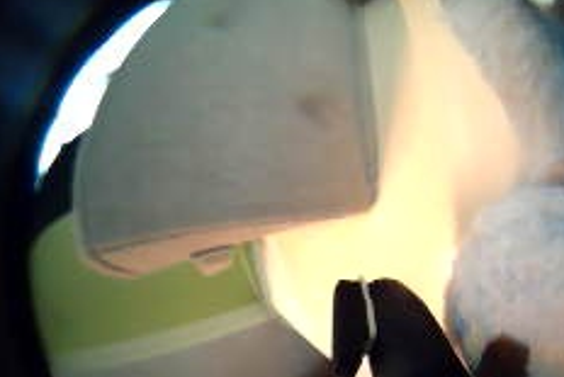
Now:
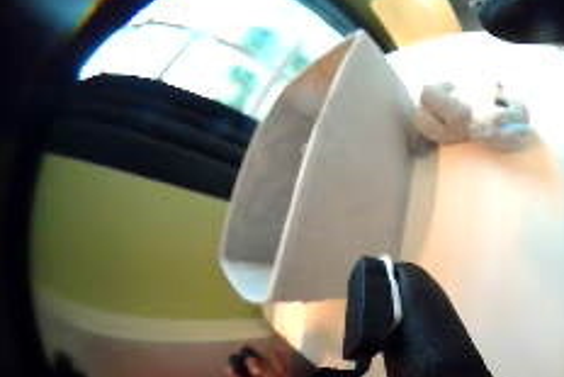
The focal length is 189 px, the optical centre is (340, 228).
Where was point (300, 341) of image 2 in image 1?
[303, 323]
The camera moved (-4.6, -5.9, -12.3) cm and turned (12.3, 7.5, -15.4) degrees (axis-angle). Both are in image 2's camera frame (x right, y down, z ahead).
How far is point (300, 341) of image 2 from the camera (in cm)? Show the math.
In image 1: (303, 323)
Lens distortion: too large to triangulate
Depth ~ 33.1 cm
